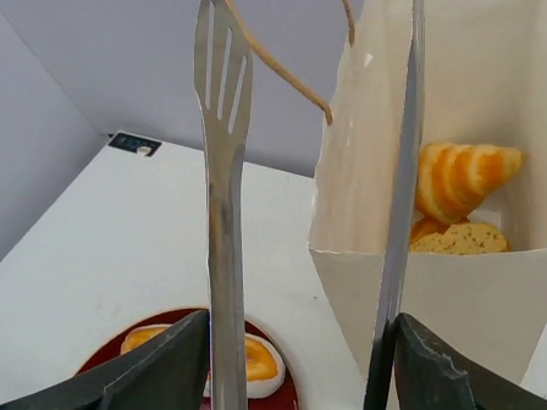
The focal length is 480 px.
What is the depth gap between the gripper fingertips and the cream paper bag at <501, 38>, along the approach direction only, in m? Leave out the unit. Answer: 0.312
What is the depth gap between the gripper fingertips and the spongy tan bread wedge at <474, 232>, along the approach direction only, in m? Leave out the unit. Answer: 0.252
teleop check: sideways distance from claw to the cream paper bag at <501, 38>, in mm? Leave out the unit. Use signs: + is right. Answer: +151
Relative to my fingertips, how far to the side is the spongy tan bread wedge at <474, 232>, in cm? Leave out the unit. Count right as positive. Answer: +15.8
